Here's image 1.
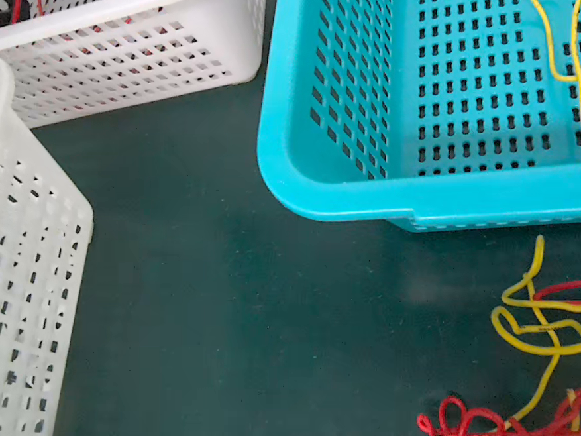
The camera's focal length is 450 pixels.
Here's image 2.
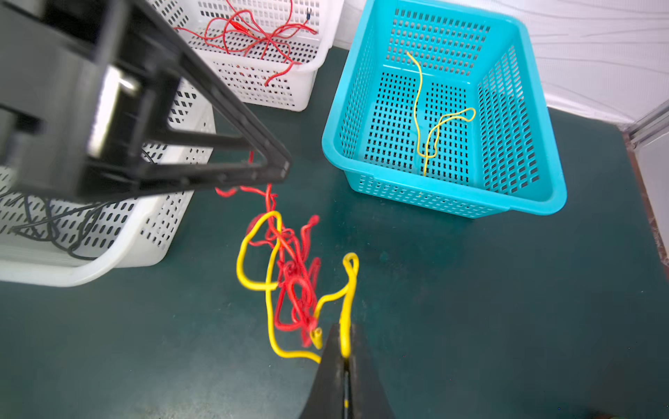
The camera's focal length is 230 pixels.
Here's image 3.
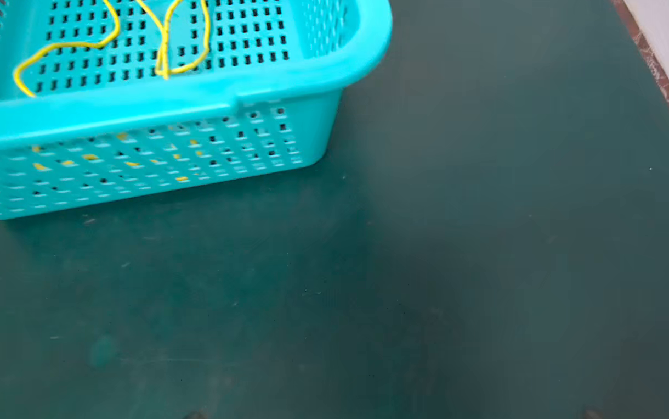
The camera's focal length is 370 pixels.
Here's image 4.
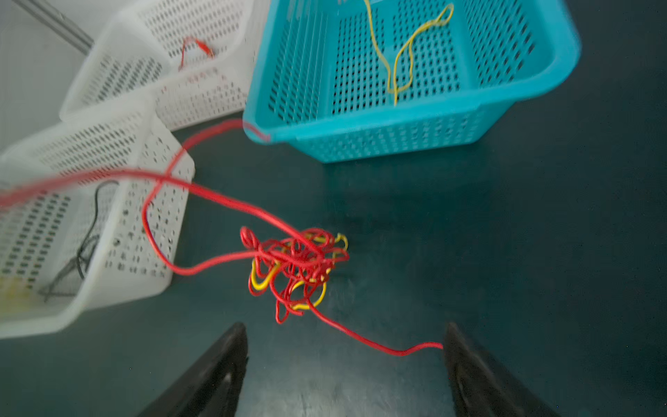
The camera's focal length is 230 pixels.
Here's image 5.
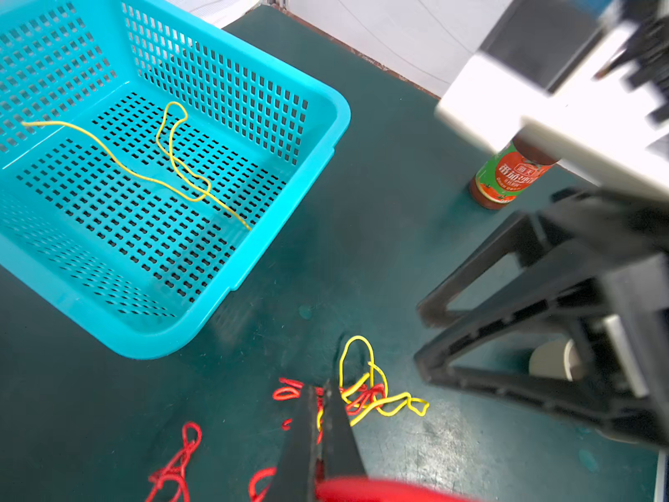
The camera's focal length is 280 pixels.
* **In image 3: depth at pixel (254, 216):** 230 mm.
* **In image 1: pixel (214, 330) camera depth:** 278 mm.
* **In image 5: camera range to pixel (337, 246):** 319 mm.
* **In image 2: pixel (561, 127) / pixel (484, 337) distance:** 402 mm.
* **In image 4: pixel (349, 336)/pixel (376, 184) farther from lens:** Pixel (376, 184).
